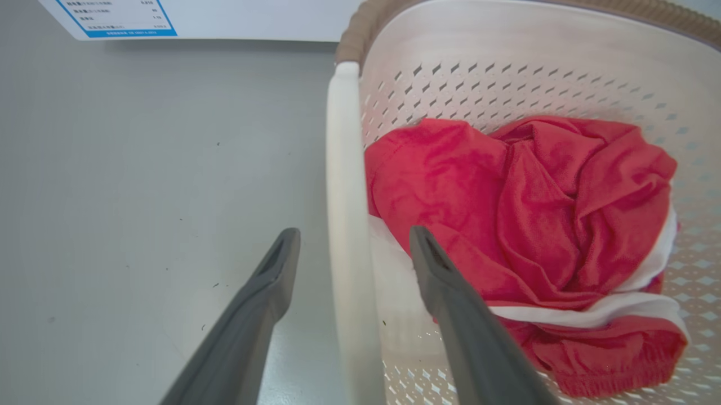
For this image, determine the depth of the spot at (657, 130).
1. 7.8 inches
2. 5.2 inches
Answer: 1. 7.8 inches
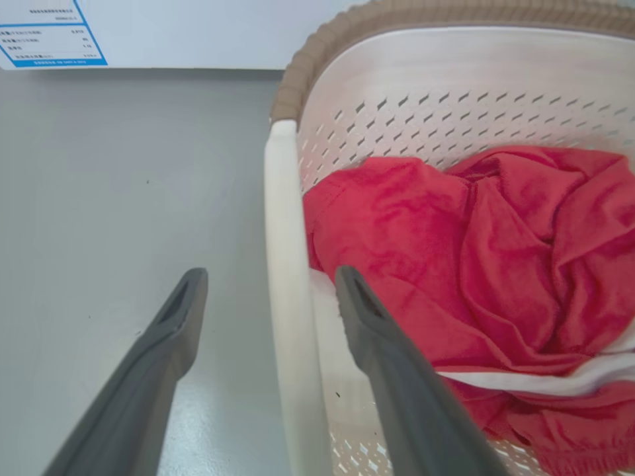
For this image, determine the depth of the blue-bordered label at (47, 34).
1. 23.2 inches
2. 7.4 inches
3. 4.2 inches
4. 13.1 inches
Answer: 2. 7.4 inches
